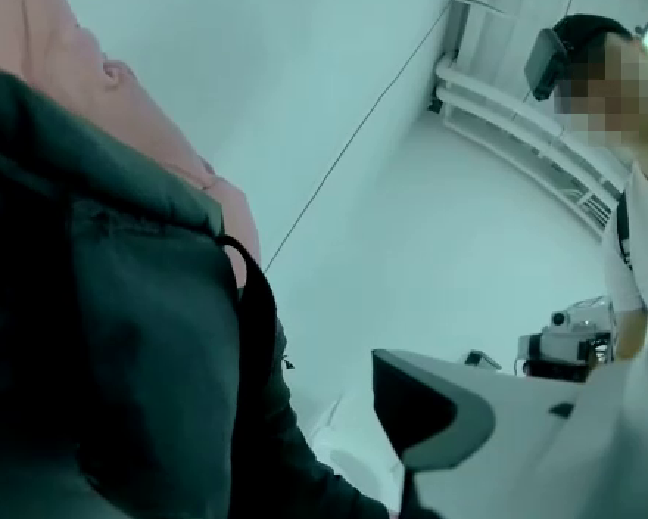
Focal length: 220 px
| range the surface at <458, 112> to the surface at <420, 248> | 1.28 metres |
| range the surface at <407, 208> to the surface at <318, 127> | 1.00 metres |
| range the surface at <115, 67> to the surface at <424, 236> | 1.44 metres |
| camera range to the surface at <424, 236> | 1.31 metres |
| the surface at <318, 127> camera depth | 0.50 metres |
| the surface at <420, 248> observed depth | 1.29 metres |
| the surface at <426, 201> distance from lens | 1.37 metres |
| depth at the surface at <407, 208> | 1.35 metres |
